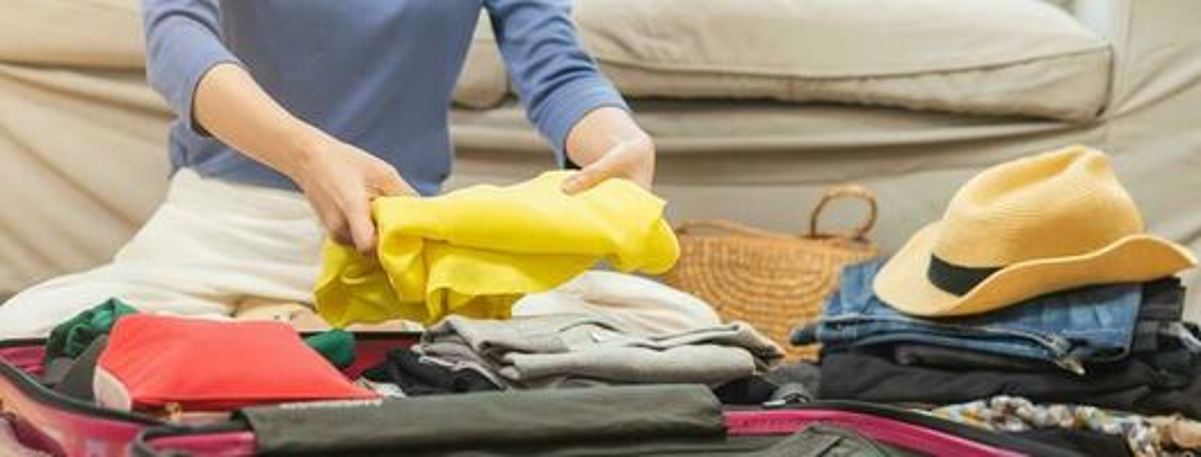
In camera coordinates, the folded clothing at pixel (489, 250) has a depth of 252 cm.
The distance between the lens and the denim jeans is 273 cm.
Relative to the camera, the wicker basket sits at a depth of 393 cm.
